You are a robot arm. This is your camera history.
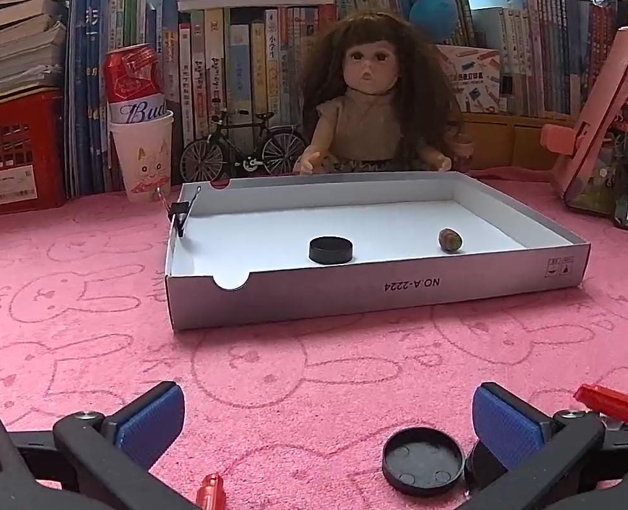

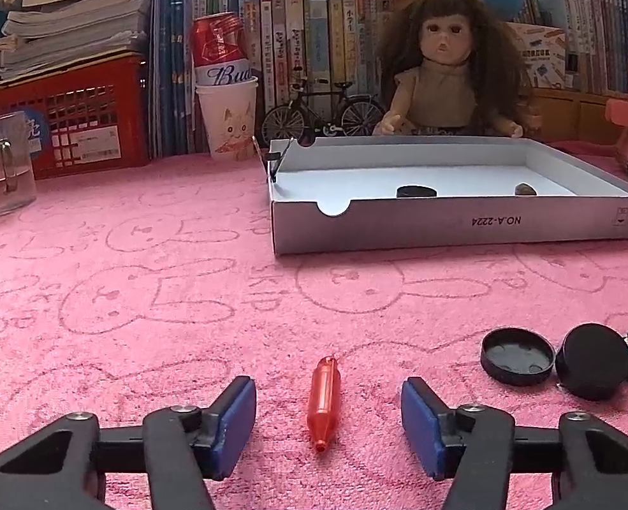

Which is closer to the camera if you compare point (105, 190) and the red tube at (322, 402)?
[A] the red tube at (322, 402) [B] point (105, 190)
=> A
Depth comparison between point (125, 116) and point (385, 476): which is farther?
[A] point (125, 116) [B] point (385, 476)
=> A
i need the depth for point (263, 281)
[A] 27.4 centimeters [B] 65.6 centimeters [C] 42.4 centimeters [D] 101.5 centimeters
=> A
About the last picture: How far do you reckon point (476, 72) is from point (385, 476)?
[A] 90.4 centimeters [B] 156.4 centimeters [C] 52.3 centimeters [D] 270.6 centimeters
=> C
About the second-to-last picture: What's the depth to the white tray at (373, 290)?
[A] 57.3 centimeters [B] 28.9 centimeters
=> B
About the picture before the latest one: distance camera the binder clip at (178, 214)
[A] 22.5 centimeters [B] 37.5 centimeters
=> B
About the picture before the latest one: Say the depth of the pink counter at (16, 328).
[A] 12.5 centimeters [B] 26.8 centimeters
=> B
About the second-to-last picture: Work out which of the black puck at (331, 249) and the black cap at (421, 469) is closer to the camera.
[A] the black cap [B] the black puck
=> A
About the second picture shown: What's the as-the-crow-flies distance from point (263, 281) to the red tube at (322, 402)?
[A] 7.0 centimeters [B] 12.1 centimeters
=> B
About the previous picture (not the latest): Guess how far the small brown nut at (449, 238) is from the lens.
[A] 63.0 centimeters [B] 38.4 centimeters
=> B
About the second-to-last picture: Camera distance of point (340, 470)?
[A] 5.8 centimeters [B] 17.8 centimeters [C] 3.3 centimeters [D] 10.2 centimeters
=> B
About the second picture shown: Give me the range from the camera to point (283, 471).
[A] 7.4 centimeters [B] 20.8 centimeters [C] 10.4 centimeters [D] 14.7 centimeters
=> D
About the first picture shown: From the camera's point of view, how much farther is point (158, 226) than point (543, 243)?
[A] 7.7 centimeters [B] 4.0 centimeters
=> A
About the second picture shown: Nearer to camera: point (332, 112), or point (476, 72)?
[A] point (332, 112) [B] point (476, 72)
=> B
